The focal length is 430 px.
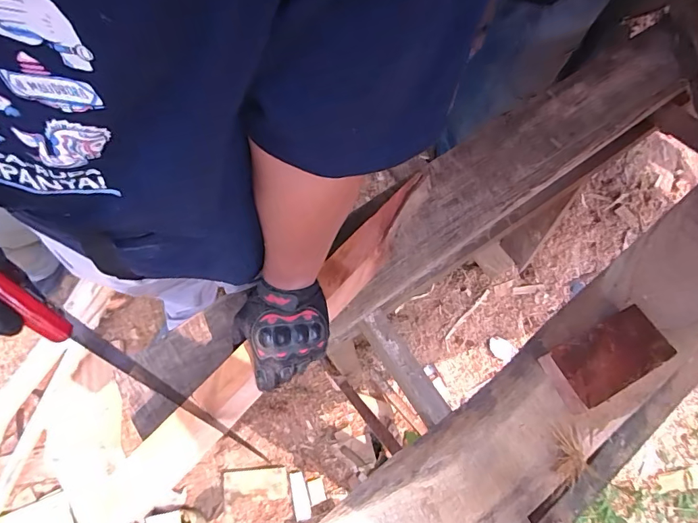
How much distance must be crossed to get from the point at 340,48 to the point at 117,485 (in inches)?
50.82

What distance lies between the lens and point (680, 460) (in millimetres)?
1533

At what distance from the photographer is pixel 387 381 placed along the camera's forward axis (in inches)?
48.35

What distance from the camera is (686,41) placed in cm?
86.7

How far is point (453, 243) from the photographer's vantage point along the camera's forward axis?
0.703 m

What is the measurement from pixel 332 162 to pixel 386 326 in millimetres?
410

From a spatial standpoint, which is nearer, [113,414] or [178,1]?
[178,1]

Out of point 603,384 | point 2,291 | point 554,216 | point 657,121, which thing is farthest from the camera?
point 554,216

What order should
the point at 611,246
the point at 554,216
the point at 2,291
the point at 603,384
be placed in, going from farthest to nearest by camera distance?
1. the point at 611,246
2. the point at 554,216
3. the point at 603,384
4. the point at 2,291

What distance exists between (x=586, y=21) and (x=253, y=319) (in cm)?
99.5

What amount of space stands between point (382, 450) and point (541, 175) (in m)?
0.908

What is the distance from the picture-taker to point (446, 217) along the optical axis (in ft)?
2.350

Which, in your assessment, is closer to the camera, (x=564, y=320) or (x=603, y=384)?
(x=603, y=384)

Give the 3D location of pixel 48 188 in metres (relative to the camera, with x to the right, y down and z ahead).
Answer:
(-0.203, -0.048, 0.303)

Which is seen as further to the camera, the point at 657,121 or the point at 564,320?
the point at 657,121

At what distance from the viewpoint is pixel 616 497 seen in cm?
147.2

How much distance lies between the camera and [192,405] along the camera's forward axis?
1.688 feet

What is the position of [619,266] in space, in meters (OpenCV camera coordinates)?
(0.428, 0.010, 0.667)

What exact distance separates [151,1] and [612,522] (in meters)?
1.932

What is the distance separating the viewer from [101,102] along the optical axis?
0.213 meters

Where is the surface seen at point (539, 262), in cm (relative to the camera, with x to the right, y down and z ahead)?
(62.6, 0.6, 139.2)

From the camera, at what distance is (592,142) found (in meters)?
0.790

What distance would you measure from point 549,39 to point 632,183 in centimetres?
68.9
